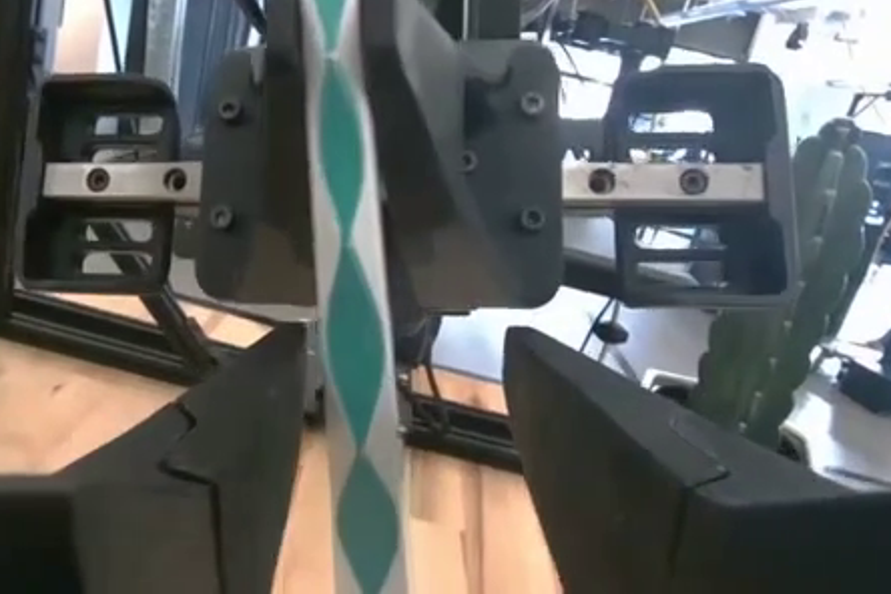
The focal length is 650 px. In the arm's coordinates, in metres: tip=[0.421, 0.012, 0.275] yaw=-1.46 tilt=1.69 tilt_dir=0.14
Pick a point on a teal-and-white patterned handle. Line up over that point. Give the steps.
Teal-and-white patterned handle: pixel (348, 336)
Going straight down, the gripper lands at: (421, 346)
Offset right in the image ≈ -0.013 m
Offset up in the image ≈ -0.014 m
Image right, in the arm's axes = (cos(yaw), sin(yaw)) = (cos(-1.46), sin(-1.46)) = (0.111, -0.994)
Image up, in the arm's axes = (-sin(yaw), cos(yaw)) = (0.994, 0.111)
Move = offset right · image right + offset up · image up = -0.013 · (0.111, -0.994) + (-0.014) · (0.994, 0.111) = (-0.015, 0.011) m
Goal = tip + move = (0.421, 0.012) + (-0.015, 0.011) = (0.406, 0.023) m
Length of the move = √((-0.015)² + 0.011²) = 0.019 m
Lined up already (within 0.02 m)? 0.019 < 0.02, so yes
